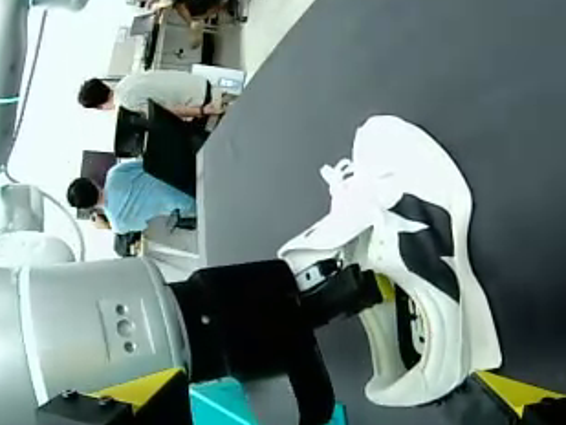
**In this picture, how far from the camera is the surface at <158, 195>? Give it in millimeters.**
2215 mm

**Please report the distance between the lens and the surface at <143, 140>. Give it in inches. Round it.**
69 in

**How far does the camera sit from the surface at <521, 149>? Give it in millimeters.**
288 mm

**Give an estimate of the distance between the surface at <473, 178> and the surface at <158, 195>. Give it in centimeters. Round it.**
210 cm

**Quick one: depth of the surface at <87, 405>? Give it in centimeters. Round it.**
7 cm

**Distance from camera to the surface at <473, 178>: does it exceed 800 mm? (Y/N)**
N

